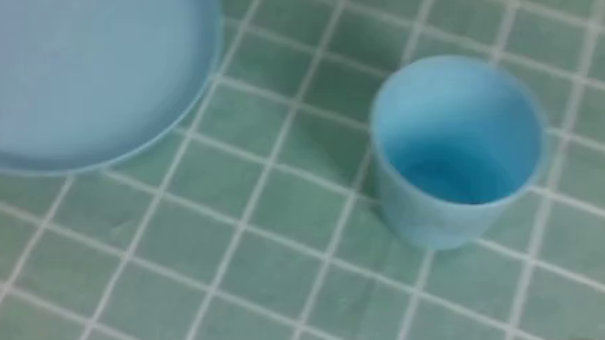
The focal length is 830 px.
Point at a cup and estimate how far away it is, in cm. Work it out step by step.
Position in the image: (457, 128)
Edge pixels: (458, 56), (458, 246)
Apparent span = 246 - 56 = 190 px
True span ≈ 9.8 cm
Depth = focal length * true span / apparent span = 830 * 9.8 / 190 = 42.8 cm
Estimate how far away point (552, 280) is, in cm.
44.1
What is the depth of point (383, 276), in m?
0.44
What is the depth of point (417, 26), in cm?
52.1
